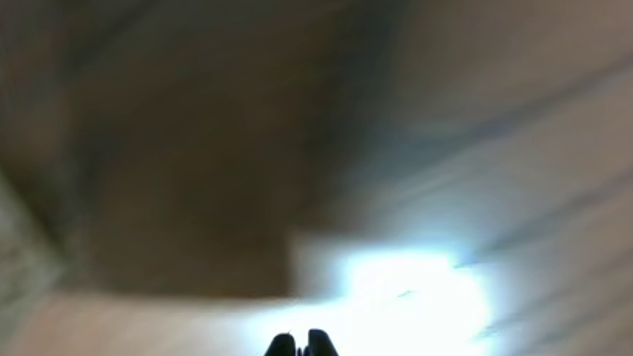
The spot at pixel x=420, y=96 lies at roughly 100 millimeters from the camera.
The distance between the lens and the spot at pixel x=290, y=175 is 103 millimeters.
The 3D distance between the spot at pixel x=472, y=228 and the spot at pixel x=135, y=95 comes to 74 millimeters.
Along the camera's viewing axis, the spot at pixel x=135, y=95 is 98 millimeters out.
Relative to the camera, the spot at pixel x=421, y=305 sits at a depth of 112 millimeters.
